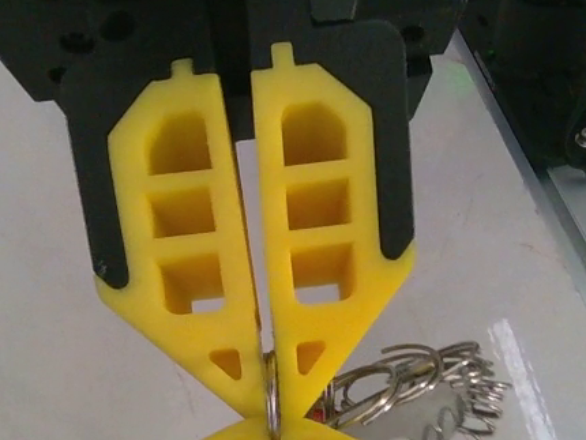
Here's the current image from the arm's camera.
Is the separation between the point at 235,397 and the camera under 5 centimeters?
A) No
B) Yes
A
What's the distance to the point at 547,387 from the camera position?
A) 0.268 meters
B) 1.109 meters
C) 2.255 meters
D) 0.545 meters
A
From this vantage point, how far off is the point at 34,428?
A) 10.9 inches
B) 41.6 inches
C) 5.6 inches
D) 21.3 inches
A
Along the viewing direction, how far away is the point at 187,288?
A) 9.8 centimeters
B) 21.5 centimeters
A
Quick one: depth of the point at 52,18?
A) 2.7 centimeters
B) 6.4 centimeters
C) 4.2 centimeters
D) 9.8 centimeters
D
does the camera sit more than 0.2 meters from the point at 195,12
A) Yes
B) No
B
